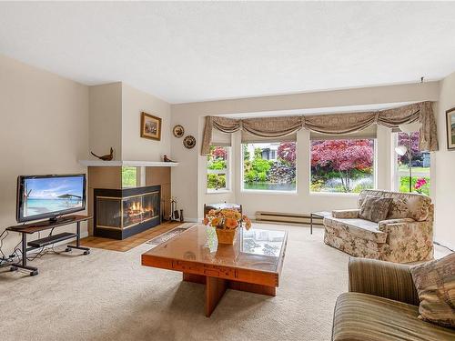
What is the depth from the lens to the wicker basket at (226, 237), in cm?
244.1
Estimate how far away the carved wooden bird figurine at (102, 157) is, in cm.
395.9
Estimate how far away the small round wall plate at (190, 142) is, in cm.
514.5
